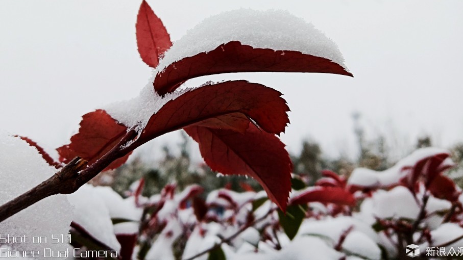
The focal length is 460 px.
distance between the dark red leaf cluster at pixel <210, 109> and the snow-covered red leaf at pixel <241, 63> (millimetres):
17
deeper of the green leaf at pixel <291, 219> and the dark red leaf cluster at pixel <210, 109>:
green leaf
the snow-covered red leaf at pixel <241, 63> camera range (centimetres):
12.6
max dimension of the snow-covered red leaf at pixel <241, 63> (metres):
0.052
